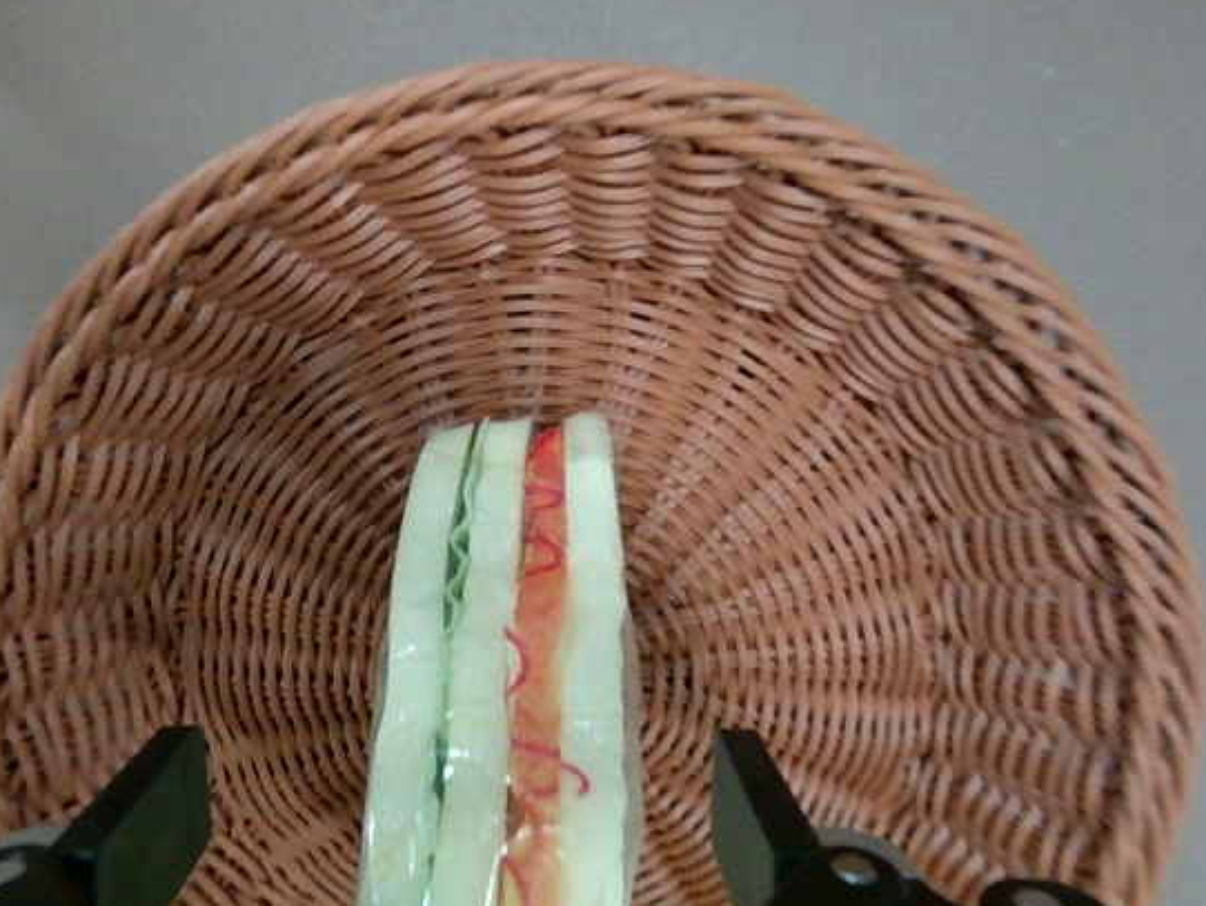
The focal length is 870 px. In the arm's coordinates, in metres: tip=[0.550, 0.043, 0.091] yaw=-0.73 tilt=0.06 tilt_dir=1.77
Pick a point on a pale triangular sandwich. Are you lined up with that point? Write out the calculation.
Pale triangular sandwich: at (503, 700)
Where the gripper would land: (470, 731)
Error right in the picture ~ 0.006 m
Error up in the picture ~ 0.005 m
Picture right, in the arm's axes = (cos(yaw), sin(yaw)) = (cos(-0.73), sin(-0.73)) = (0.745, -0.667)
Picture up, in the arm's axes = (-sin(yaw), cos(yaw)) = (0.667, 0.745)
Move = error right * picture right + error up * picture up = 0.006 * (0.745, -0.667) + 0.005 * (0.667, 0.745) = (0.008, 0.000) m
Goal = tip + move = (0.550, 0.043) + (0.008, 0.000) = (0.558, 0.043) m
Distance to move = sqrt(0.008**2 + 0.000**2) = 0.008 m
Lined up (within 0.02 m)? 0.008 < 0.02, so yes
